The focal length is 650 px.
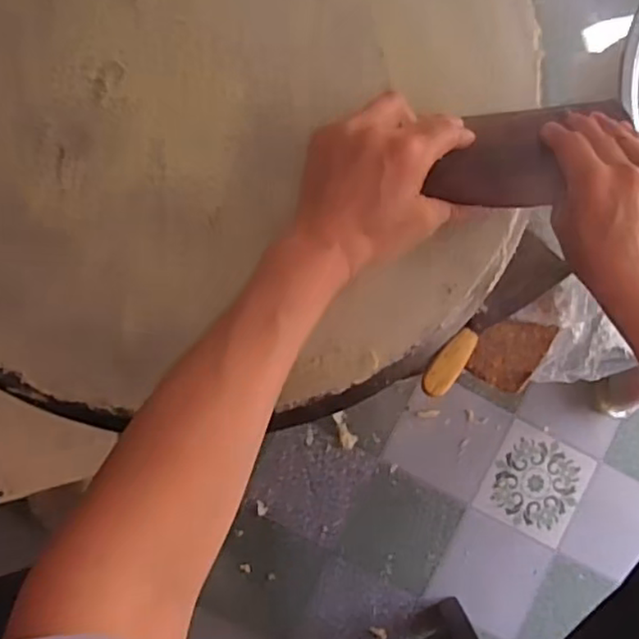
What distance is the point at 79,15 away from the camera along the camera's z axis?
47.6cm

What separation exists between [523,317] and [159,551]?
0.455 m

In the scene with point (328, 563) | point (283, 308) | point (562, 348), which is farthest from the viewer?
point (328, 563)

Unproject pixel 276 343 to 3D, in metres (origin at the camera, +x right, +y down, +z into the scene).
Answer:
(-0.019, 0.014, 0.354)

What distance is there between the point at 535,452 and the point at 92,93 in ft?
2.294

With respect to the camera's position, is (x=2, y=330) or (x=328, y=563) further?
(x=328, y=563)

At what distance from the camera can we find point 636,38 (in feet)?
1.785

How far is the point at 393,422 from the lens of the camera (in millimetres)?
882

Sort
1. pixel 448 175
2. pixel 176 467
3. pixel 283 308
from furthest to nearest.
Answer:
pixel 448 175 → pixel 283 308 → pixel 176 467

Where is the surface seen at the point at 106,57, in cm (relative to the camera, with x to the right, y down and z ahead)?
(-13.6, -17.4, 47.0)

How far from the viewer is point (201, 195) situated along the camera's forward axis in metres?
0.460

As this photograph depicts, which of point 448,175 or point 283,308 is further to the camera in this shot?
point 448,175

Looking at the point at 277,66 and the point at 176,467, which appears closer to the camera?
the point at 176,467

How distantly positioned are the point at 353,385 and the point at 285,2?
0.271m

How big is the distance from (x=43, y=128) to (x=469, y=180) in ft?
0.939

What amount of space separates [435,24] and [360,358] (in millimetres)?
249

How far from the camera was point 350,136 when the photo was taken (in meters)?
0.383

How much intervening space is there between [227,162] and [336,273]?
132 mm

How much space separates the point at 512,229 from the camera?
0.475 metres

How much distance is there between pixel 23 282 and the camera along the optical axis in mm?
458

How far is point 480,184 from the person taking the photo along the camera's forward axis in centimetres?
44.3

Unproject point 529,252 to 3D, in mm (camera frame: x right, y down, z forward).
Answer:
(213, -66, 619)

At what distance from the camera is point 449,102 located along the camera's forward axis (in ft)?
1.514
